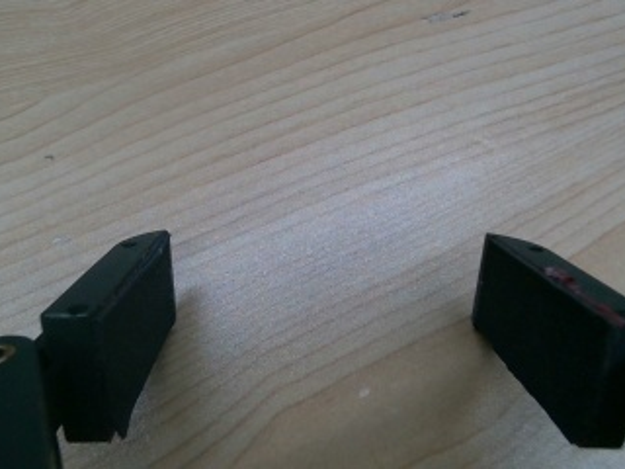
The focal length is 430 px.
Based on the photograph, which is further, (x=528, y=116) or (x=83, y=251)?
(x=528, y=116)

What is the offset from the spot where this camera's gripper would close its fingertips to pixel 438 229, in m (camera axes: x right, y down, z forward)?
(0.034, -0.009, 0.009)

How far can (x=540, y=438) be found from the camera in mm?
100

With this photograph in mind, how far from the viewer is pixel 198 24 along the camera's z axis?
15.6cm

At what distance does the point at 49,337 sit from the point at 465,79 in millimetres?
147

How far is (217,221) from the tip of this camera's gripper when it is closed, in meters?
0.03

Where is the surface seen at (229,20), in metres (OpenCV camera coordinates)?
(-0.032, -0.081, 0.158)

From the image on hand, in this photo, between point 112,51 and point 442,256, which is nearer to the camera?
point 442,256

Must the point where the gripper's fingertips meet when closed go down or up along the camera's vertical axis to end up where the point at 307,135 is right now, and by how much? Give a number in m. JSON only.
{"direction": "up", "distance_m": 0.039}

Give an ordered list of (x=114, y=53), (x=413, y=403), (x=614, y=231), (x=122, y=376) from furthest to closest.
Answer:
(x=114, y=53)
(x=614, y=231)
(x=413, y=403)
(x=122, y=376)

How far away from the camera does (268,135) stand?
5.28 inches

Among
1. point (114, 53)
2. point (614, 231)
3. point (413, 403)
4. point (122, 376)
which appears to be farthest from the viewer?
point (114, 53)

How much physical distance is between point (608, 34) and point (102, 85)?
186 millimetres

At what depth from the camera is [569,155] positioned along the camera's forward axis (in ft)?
0.45

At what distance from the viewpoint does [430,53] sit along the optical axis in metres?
0.16

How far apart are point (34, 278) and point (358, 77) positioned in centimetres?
11.9

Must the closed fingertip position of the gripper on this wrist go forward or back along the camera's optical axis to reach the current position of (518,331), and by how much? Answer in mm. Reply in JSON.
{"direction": "back", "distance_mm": 31}

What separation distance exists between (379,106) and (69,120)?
0.334 ft

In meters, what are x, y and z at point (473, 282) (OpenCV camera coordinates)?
(0.043, 0.013, 0.116)

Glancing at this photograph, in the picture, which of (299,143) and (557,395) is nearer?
(557,395)

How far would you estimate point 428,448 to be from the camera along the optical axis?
9.7 cm

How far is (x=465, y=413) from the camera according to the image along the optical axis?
0.332 ft

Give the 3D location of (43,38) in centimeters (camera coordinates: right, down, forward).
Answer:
(-9.9, -7.2, 14.8)

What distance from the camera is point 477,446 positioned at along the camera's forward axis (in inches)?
3.86

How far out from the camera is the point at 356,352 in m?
0.10

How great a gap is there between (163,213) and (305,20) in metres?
0.10

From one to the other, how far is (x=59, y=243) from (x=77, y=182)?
20 mm
